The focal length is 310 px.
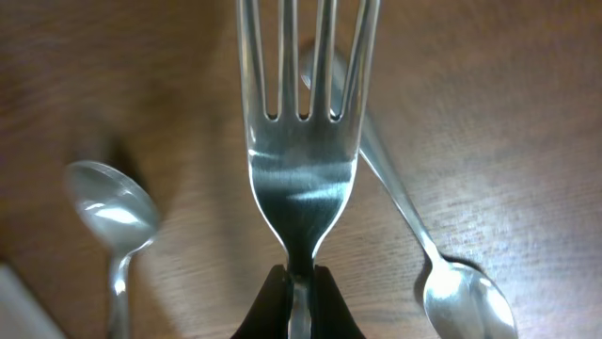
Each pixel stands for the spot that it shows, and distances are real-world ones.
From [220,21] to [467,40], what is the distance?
0.107m

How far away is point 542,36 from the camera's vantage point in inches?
5.07

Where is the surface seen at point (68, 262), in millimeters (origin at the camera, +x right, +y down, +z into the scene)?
(-138, 56, 181)

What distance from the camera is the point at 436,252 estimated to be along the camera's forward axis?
166mm

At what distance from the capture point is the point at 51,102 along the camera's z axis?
149 millimetres

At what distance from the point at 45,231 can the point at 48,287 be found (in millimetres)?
42

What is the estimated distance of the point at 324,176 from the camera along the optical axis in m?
0.081

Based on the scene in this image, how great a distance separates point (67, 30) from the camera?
5.41 inches

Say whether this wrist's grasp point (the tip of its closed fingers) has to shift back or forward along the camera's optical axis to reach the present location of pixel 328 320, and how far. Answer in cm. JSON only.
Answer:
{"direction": "back", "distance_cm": 3.3}

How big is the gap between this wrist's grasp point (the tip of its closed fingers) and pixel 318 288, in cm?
2.0

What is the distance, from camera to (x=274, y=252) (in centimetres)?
17.2

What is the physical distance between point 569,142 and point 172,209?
0.201 metres

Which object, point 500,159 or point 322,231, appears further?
point 500,159

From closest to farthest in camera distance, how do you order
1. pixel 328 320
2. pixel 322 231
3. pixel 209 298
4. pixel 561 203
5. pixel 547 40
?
pixel 328 320 < pixel 322 231 < pixel 547 40 < pixel 561 203 < pixel 209 298

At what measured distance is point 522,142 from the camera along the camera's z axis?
144 mm

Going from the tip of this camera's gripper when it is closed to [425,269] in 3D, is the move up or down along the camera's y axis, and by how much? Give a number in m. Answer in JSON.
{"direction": "down", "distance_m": 0.022}

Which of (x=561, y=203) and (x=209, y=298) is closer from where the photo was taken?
(x=561, y=203)

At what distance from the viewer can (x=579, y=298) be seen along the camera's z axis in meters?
0.172

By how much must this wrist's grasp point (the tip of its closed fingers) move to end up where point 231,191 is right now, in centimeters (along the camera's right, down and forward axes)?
(-3.5, -2.3, 6.6)

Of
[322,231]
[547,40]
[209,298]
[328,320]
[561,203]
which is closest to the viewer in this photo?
[328,320]

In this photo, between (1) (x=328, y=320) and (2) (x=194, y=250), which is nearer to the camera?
(1) (x=328, y=320)

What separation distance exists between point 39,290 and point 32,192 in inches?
2.72

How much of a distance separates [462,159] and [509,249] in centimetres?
6.1

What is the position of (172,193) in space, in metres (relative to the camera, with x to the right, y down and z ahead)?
(-0.067, 0.013, 0.162)

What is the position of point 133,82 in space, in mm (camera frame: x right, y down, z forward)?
(-78, -41, 144)

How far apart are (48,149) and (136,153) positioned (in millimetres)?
48

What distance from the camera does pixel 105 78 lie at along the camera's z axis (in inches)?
5.67
